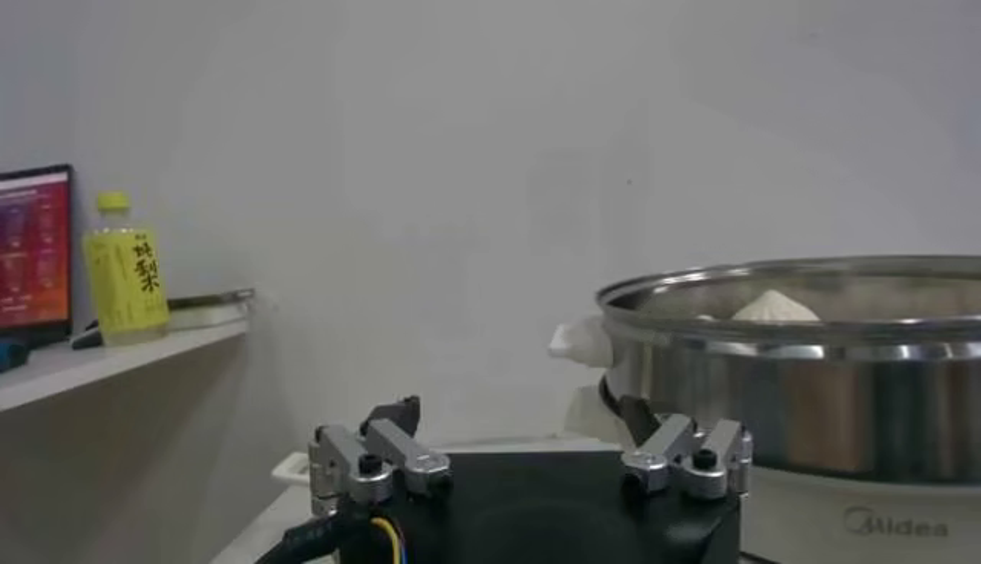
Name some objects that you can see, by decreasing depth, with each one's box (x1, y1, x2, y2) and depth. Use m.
laptop: [0, 164, 74, 348], 0.671 m
yellow drink bottle: [83, 192, 169, 346], 0.527 m

